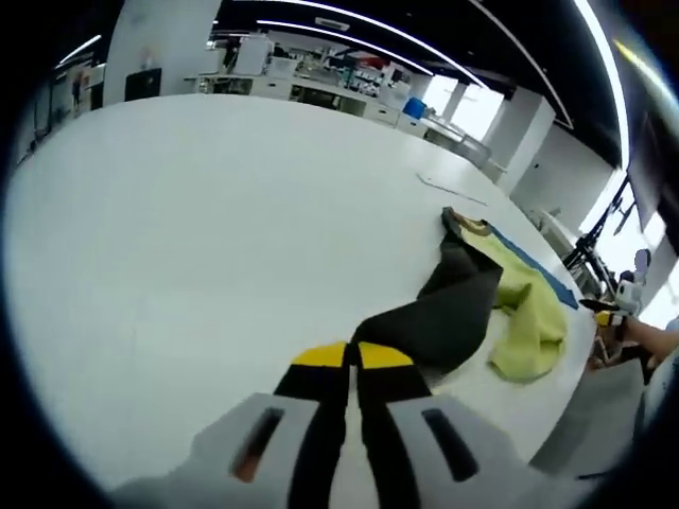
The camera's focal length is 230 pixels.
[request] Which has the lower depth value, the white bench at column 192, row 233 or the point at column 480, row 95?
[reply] white bench at column 192, row 233
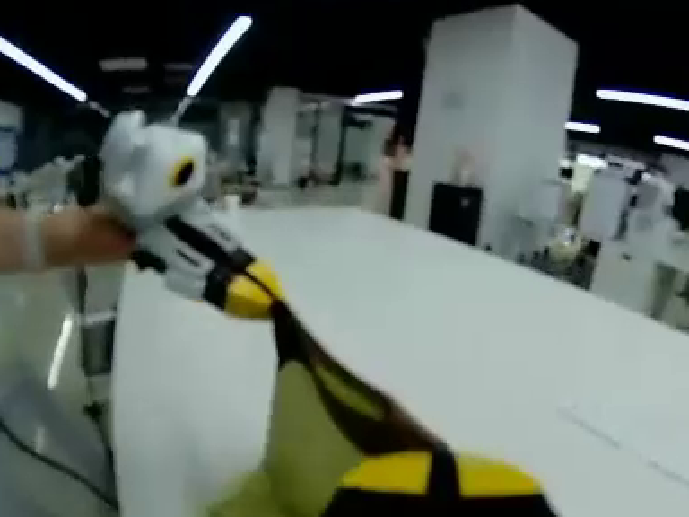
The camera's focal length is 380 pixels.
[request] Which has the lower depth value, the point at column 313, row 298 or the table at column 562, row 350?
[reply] table at column 562, row 350
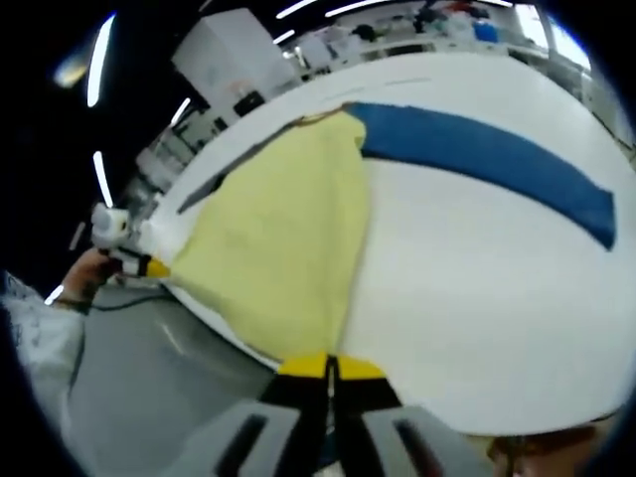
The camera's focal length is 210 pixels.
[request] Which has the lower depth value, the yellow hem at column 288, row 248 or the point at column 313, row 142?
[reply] yellow hem at column 288, row 248
